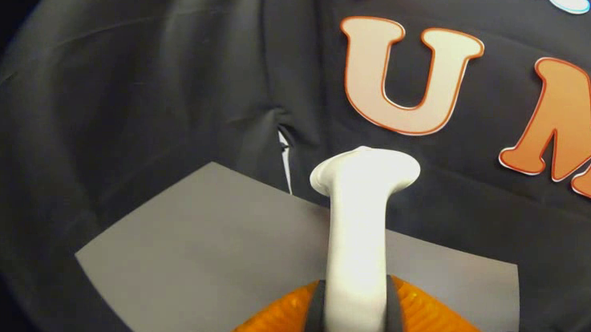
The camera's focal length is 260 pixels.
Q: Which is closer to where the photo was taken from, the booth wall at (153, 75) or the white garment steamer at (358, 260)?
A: The white garment steamer is closest.
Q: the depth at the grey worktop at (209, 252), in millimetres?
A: I'd estimate 278 mm.
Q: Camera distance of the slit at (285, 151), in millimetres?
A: 1004 mm or so.
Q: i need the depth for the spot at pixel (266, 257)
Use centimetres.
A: About 27.2 cm.
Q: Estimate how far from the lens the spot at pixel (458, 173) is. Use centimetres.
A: It's about 59.0 cm away.
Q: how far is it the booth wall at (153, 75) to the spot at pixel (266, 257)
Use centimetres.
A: Somewhere around 48.6 cm.
